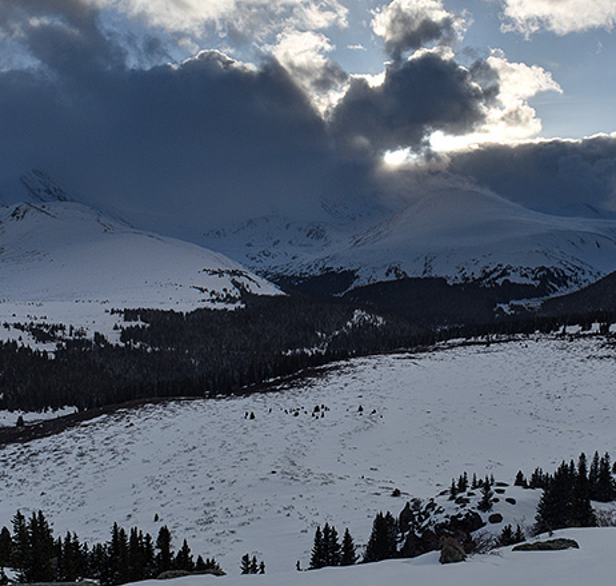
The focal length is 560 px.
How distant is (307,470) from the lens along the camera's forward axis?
45438 millimetres

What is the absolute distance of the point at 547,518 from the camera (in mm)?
25569

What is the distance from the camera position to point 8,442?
68723 mm

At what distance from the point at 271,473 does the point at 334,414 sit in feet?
65.1

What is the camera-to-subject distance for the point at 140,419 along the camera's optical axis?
65.9 metres

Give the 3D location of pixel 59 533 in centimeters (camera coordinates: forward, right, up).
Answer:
(4033, -1605, -1577)

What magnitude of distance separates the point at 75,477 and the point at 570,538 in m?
46.4

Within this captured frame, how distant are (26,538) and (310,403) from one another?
38.7 m

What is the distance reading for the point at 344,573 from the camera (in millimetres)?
12997

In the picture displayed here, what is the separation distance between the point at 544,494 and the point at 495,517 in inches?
139

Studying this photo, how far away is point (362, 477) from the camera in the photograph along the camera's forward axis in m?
44.0

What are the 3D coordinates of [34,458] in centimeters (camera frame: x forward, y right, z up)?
(5809, -2549, -1553)

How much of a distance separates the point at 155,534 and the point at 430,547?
63.7 feet

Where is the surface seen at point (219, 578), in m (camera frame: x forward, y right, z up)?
(14.06, -1.99, -6.80)

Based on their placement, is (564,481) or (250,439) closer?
(564,481)

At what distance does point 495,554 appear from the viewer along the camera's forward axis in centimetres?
1384

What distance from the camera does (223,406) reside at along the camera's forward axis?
69958 mm

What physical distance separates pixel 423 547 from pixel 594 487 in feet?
48.5

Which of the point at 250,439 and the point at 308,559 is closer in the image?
the point at 308,559

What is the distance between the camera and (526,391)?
212 feet
